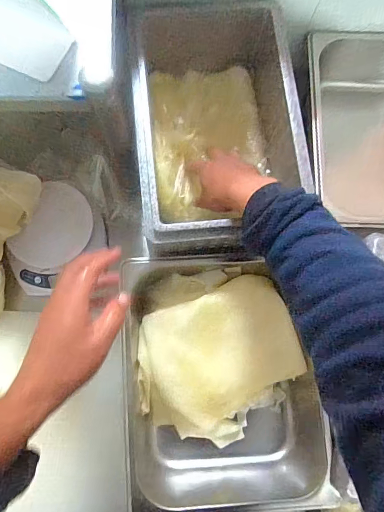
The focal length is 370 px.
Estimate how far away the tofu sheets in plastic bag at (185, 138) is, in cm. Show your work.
Opposite edges: (203, 71), (203, 220)
Physical size ≈ 23.3 cm
Size in pixels = 220 − 71 = 149 px
Depth = focal length × physical size / size in pixels = 370 × 23.3 / 149 = 57.9 cm
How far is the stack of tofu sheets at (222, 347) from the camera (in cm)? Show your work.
Opposite edges: (222, 270), (222, 448)
Physical size ≈ 26.1 cm
Size in pixels = 448 − 270 = 178 px
Depth = focal length × physical size / size in pixels = 370 × 26.1 / 178 = 54.3 cm
